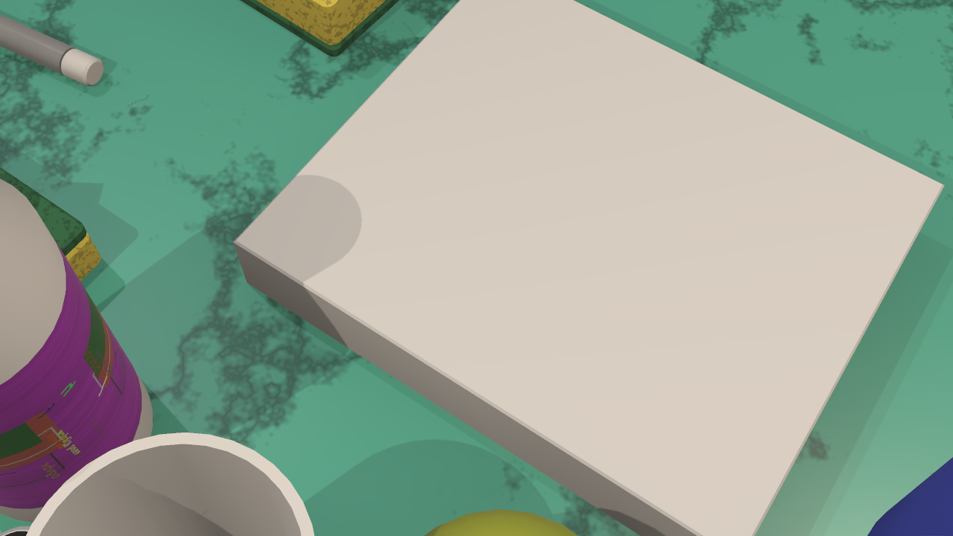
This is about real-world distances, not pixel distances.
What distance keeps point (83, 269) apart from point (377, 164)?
11.2 centimetres

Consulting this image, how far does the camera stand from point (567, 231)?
0.361 meters

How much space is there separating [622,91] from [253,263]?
149 millimetres

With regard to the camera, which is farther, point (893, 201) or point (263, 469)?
point (893, 201)

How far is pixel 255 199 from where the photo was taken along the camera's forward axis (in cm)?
40.0

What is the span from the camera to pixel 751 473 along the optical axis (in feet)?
1.047

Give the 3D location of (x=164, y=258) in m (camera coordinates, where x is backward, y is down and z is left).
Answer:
(-0.386, -0.003, 0.115)

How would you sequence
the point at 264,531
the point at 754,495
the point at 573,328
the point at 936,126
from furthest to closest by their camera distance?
the point at 936,126 > the point at 573,328 > the point at 754,495 > the point at 264,531

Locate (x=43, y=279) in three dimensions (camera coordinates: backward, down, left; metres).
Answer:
(-0.258, 0.003, 0.106)

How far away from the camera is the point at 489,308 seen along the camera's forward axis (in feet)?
1.132

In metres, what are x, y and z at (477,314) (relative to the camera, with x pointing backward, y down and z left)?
(-0.344, 0.015, 0.000)

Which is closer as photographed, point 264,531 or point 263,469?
point 263,469

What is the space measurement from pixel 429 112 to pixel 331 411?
0.114 metres

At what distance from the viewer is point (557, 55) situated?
0.400 meters

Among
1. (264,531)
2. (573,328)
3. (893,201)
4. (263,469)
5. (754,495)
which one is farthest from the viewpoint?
(893,201)

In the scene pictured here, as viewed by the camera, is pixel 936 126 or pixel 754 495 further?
pixel 936 126

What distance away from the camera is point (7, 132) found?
1.354 ft

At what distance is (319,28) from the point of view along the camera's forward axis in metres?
0.424

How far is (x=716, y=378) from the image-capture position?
334 mm

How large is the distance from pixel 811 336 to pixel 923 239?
88 mm

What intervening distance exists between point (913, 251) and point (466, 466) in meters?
0.188

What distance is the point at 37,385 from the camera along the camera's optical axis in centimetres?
27.2
